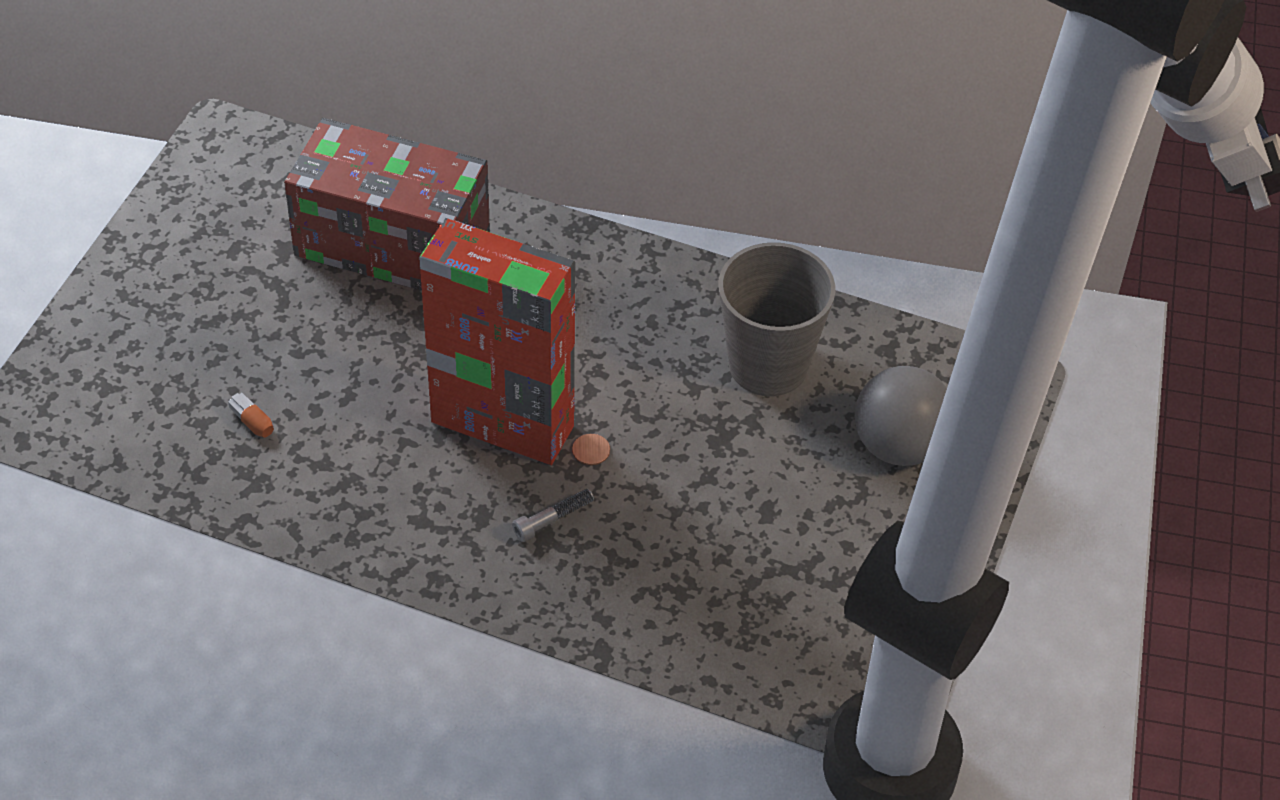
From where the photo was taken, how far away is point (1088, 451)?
1.604 m

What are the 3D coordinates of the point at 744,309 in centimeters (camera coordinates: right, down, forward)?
(7.2, -6.2, 163.0)

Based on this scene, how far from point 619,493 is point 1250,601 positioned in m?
1.166

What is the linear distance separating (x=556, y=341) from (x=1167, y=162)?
1.614 meters

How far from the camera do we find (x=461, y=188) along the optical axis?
163.4 centimetres

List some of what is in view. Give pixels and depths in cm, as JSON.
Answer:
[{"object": "box", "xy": [499, 339], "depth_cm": 150.2}, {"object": "ball", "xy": [899, 414], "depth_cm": 154.3}]

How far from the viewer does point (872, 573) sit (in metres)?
1.278

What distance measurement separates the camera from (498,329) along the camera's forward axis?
1494 mm

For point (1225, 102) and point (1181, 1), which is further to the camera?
point (1225, 102)

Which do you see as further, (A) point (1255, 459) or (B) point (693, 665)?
(A) point (1255, 459)

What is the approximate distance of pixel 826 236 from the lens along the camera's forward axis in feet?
7.213

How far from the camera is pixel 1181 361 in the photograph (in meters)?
2.722

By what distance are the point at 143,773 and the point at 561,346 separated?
370 millimetres

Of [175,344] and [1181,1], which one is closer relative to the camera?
[1181,1]

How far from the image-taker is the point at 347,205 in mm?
1631

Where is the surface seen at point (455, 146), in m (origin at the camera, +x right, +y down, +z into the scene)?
(-0.172, -0.236, 2.201)

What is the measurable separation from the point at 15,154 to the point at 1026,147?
3.007 feet

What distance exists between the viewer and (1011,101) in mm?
2025
